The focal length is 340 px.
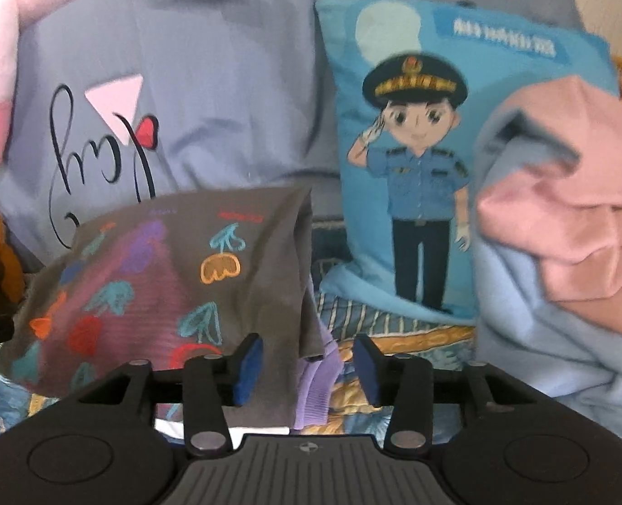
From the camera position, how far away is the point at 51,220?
1.452 ft

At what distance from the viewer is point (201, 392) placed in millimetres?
72

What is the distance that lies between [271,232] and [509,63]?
0.297 m

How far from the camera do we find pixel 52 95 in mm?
363

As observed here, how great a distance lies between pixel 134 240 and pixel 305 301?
0.157m

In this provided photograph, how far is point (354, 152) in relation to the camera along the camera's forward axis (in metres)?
0.330

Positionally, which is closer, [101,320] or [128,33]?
[101,320]

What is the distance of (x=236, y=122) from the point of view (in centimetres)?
38.7

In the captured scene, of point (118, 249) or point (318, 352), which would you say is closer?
point (318, 352)

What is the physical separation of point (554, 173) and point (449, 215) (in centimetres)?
10.9

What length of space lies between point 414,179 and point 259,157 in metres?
0.198

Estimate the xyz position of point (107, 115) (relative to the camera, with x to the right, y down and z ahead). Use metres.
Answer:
(-0.285, -0.195, 0.382)

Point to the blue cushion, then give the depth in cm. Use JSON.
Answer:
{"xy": [422, 151], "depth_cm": 29.0}

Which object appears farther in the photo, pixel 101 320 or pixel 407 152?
pixel 407 152

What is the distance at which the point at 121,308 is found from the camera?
0.205 metres

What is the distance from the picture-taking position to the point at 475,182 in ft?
0.803

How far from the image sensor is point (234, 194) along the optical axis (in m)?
0.309

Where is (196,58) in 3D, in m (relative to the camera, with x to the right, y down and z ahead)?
(-0.142, -0.243, 0.354)
